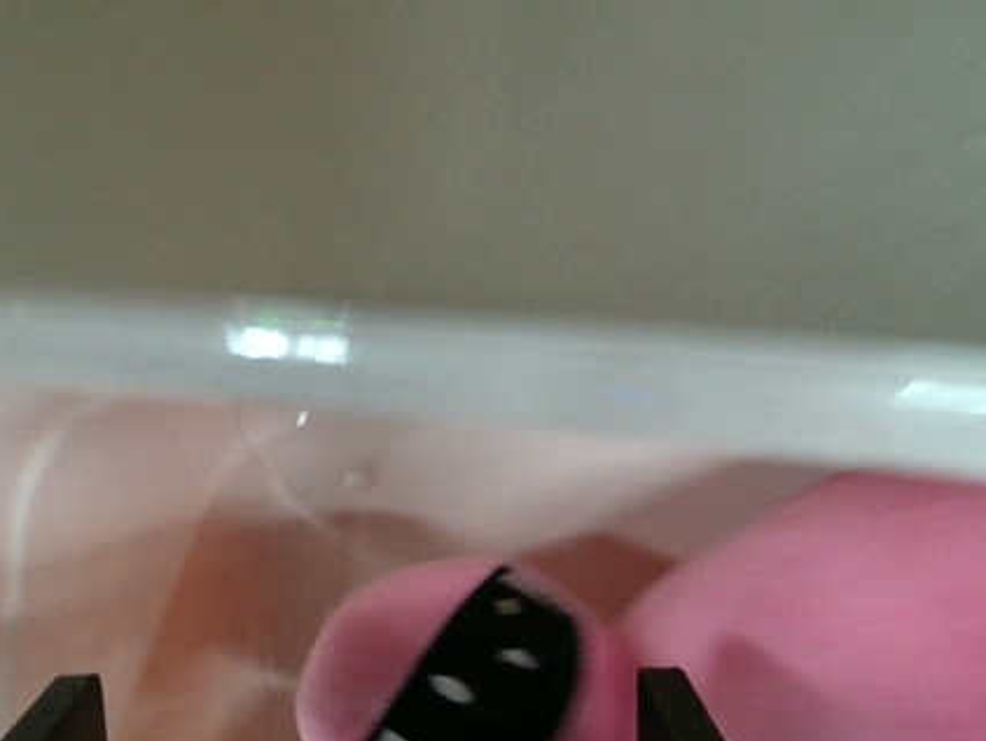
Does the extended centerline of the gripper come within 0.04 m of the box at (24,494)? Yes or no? No
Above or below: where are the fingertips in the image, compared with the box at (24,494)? Below
